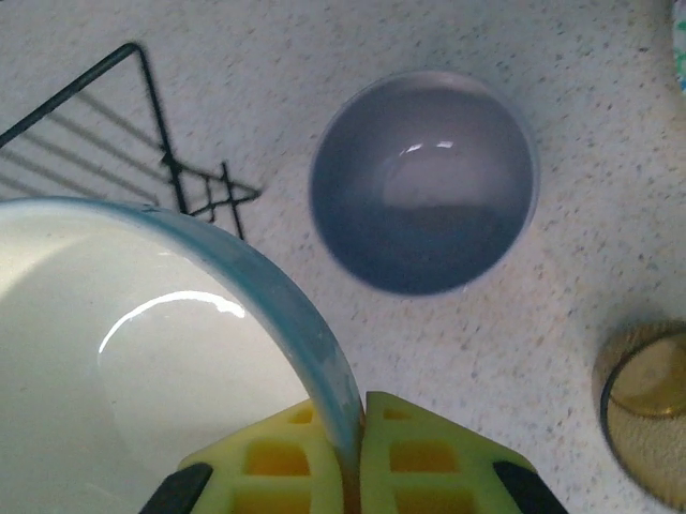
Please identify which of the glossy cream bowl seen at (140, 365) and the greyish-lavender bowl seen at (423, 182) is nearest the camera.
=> glossy cream bowl
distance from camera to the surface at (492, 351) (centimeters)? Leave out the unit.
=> 25.4
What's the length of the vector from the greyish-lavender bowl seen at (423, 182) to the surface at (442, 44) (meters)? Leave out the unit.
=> 0.088
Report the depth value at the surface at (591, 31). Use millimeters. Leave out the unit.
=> 233
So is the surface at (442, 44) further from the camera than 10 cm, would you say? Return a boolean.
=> True
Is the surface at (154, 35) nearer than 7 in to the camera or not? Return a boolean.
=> False
